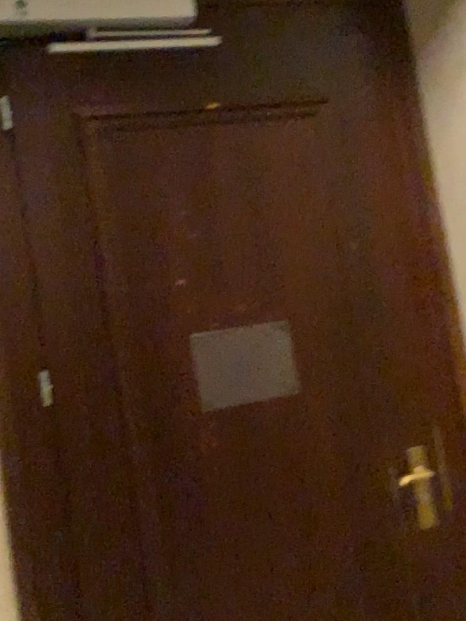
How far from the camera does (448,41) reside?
10.1 feet

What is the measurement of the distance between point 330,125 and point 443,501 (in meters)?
1.20

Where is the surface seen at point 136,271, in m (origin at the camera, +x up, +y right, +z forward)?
(0.11, -0.27, 2.81)

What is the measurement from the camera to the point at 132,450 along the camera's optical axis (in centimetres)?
277

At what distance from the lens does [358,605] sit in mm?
2988

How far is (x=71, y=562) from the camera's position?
2.71 m

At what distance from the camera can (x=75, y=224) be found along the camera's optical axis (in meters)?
2.76

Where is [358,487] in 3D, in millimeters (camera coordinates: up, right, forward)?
(-521, 369, 3008)

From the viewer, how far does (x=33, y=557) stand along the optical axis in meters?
2.68

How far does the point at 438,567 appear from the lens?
10.2ft

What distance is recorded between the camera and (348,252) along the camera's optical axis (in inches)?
120

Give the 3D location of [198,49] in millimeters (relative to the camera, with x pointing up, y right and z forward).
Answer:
(760, -102, 2916)

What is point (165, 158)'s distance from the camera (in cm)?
286

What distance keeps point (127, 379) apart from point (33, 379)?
25 cm

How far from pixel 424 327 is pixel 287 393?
51cm
